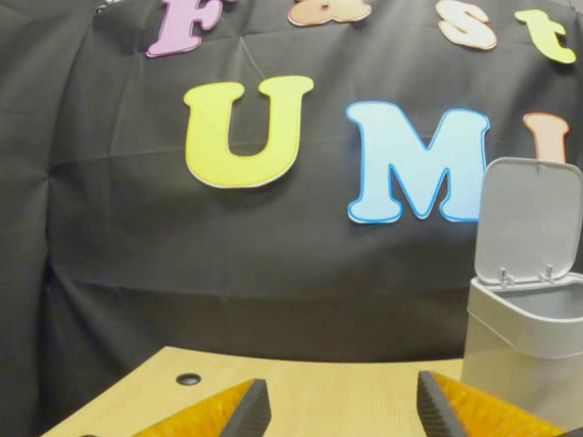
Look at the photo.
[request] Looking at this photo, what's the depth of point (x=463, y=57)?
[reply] Relative to the camera, point (x=463, y=57) sits at a depth of 71.6 centimetres.
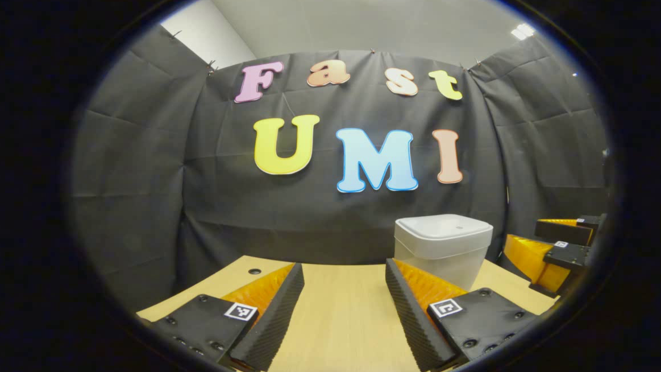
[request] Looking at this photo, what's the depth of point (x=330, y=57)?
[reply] Relative to the camera, point (x=330, y=57) sits at a depth of 87.2 centimetres.
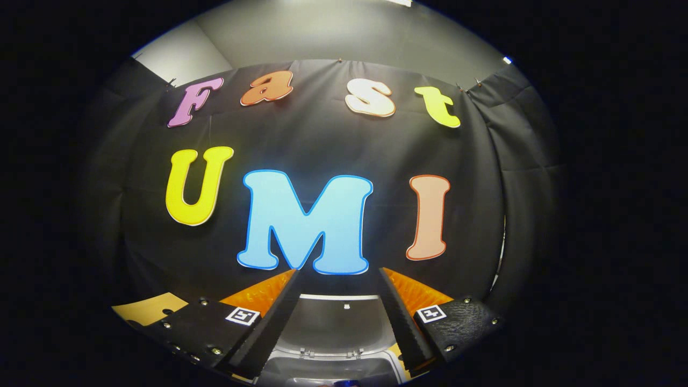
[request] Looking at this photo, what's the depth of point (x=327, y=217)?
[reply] Relative to the camera, point (x=327, y=217) sits at a depth of 42.6 centimetres.
